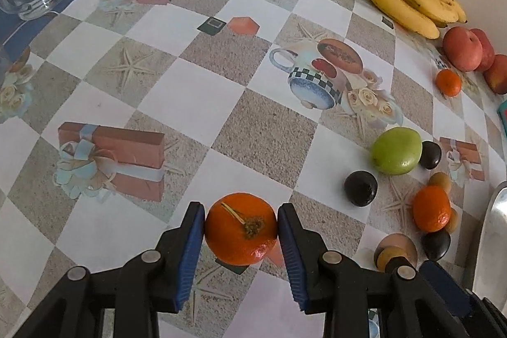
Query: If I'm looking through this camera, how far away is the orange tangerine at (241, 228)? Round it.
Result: About 0.11 metres.
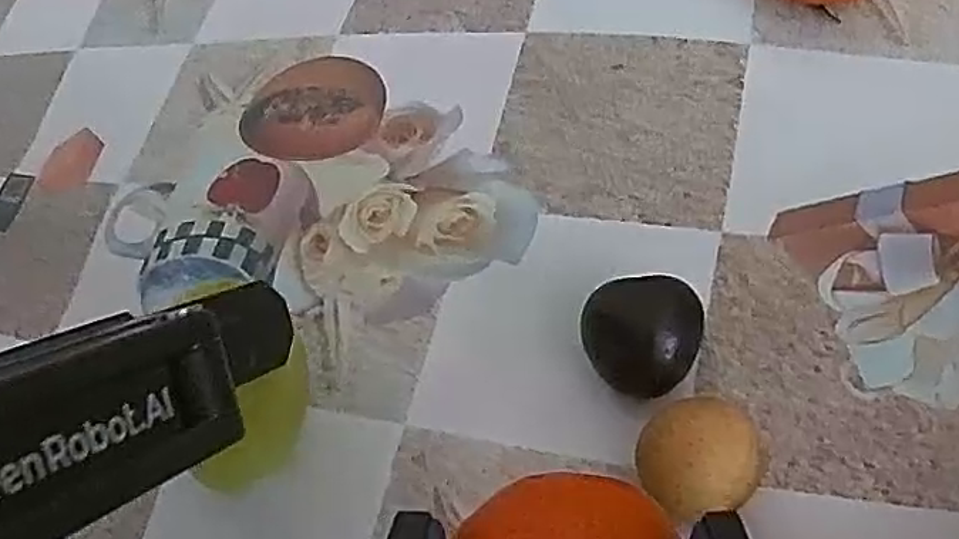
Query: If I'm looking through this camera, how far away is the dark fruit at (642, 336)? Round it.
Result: About 0.19 metres.
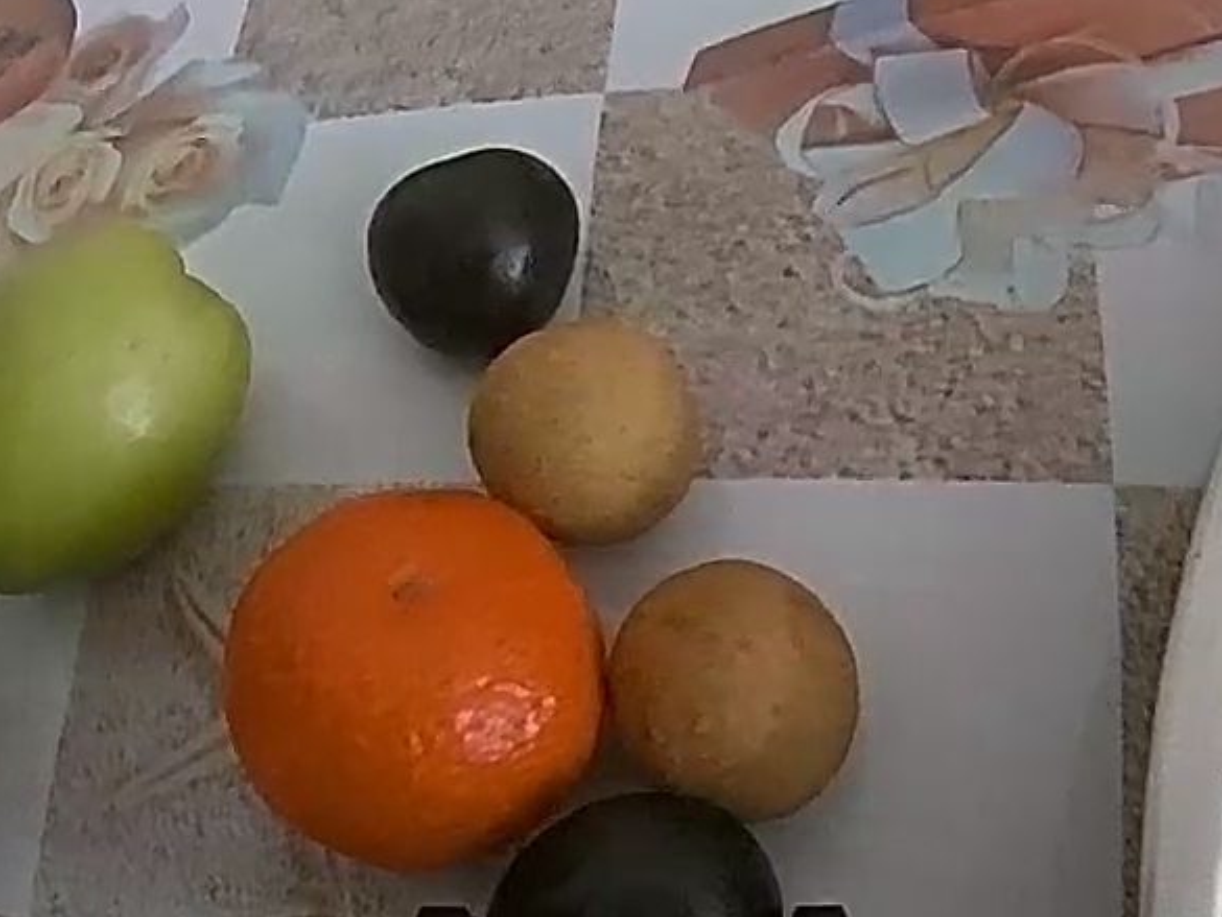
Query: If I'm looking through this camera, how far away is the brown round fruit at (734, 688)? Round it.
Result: About 0.12 metres.
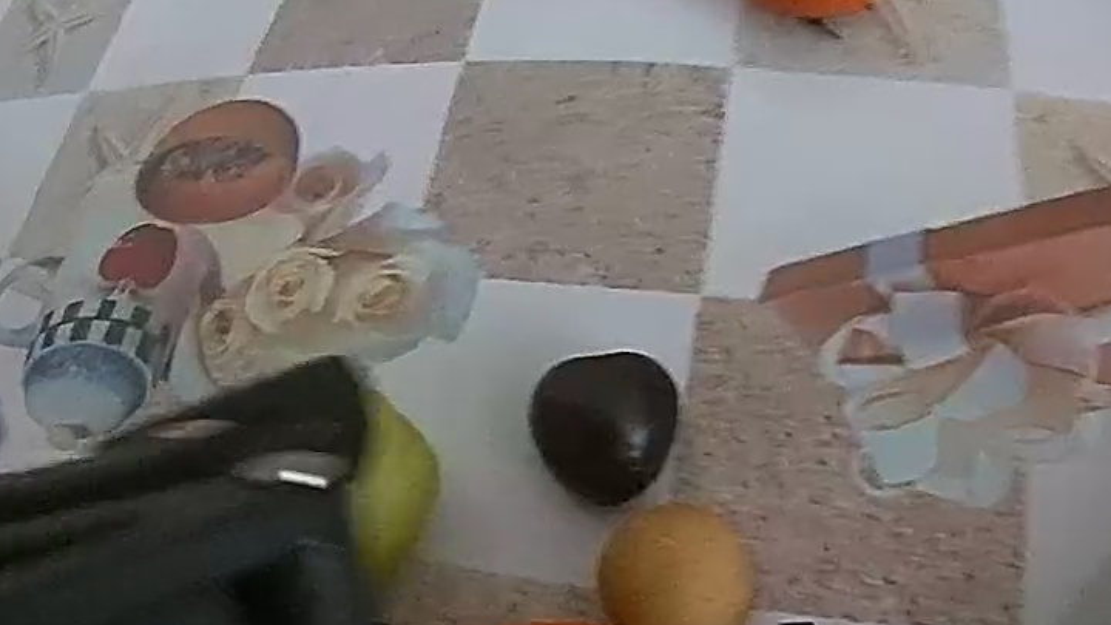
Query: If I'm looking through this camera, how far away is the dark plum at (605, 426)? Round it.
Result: About 0.16 metres.
